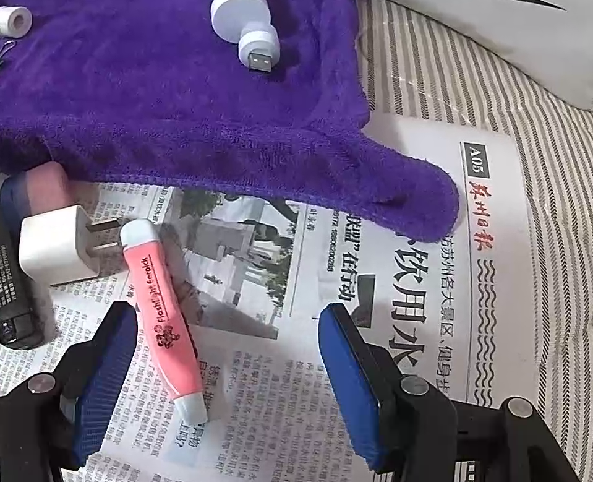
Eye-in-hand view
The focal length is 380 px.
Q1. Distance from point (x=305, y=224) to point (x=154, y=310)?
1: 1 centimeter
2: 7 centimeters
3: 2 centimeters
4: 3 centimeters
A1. 2

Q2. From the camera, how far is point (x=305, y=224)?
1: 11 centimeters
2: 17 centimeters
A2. 2

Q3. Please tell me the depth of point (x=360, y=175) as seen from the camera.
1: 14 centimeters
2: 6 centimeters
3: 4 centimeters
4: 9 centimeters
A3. 1

